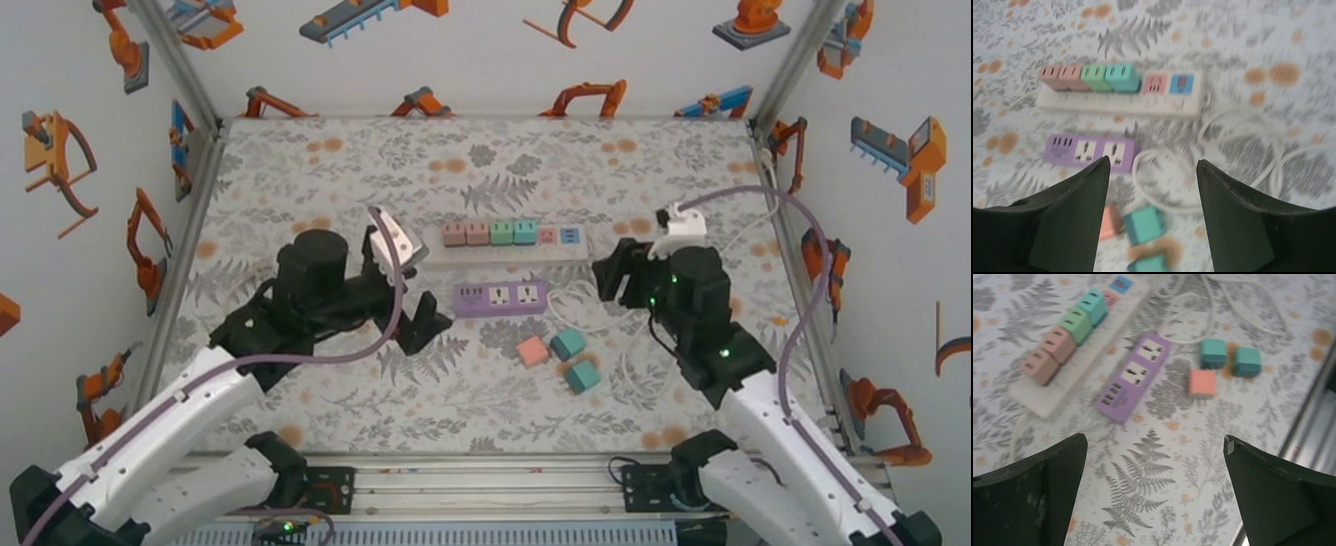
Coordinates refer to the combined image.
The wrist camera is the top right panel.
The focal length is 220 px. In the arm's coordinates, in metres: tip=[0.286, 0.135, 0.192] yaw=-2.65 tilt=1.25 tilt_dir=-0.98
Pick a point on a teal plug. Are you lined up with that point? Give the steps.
Teal plug: pixel (1122, 78)
Spot straight below the gripper: (1191, 194)
Offset right in the picture: about -0.078 m
Offset up in the picture: about 0.154 m
Picture right, in the arm's axes = (cos(yaw), sin(yaw)) = (cos(-2.65), sin(-2.65)) = (-0.882, -0.472)
Picture up, in the arm's axes = (-sin(yaw), cos(yaw)) = (0.472, -0.882)
Move = offset right * picture right + offset up * picture up = -0.078 * (-0.882, -0.472) + 0.154 * (0.472, -0.882) = (0.141, -0.099) m
Target = tip + move = (0.286, 0.135) + (0.141, -0.099) = (0.427, 0.036) m
Distance to move = sqrt(0.141^2 + (-0.099)^2) = 0.172 m
Lined up (within 0.02 m)? 0.172 >= 0.02, so no
